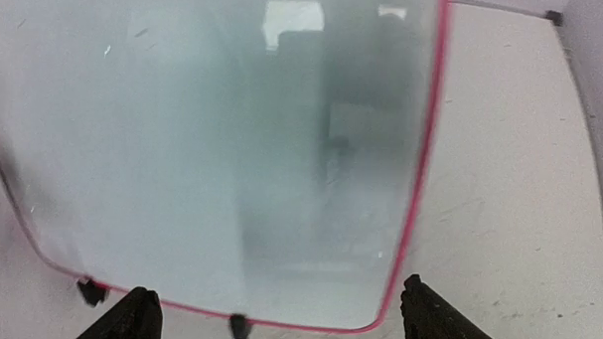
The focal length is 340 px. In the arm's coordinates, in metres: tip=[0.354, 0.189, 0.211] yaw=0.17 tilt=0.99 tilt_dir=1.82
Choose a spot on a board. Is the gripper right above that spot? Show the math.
Board: at (196, 124)
Going straight down, the gripper lands at: (309, 309)
Gap right in the image ≈ -0.050 m
Gap up in the image ≈ 0.092 m
Image right, in the arm's axes = (cos(yaw), sin(yaw)) = (cos(0.17), sin(0.17)) = (0.986, 0.169)
Image up, in the arm's axes = (-sin(yaw), cos(yaw)) = (-0.169, 0.986)
Move = gap right · image right + gap up · image up = -0.050 · (0.986, 0.169) + 0.092 · (-0.169, 0.986) = (-0.065, 0.082) m
New position = tip + move = (0.354, 0.189) + (-0.065, 0.082) = (0.289, 0.271) m
Distance to move = √((-0.065)² + 0.082²) = 0.105 m
Lined up (within 0.02 m)? 0.105 ≥ 0.02, so no
